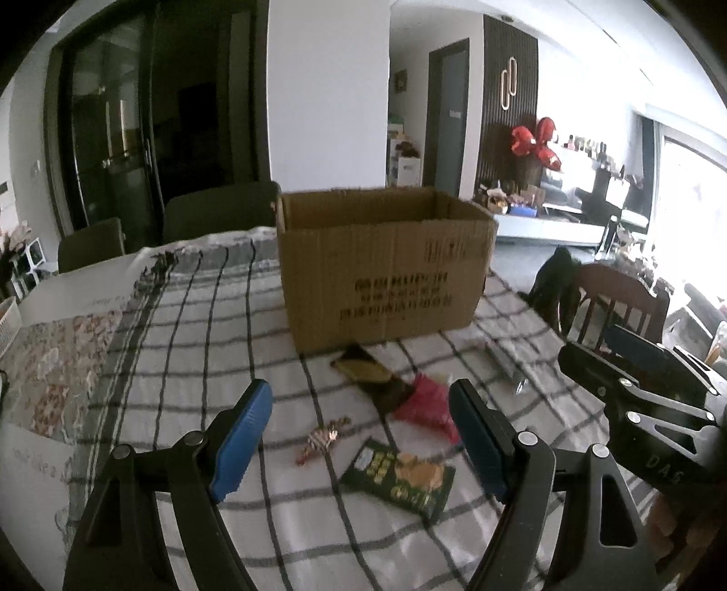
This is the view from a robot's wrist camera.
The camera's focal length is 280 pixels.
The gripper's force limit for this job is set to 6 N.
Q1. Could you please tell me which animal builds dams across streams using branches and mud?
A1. Beavers build dams across streams using branches and mud.

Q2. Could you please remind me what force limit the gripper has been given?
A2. The gripper's force limit is 6 N.

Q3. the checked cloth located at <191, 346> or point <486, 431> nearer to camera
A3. point <486, 431>

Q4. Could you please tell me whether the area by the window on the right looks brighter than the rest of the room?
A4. Yes, the window area on the right is very bright and looks washed out compared with the rest of the room.

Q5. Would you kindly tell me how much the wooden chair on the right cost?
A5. I'm sorry, but I can't tell the chair's price from a photo.

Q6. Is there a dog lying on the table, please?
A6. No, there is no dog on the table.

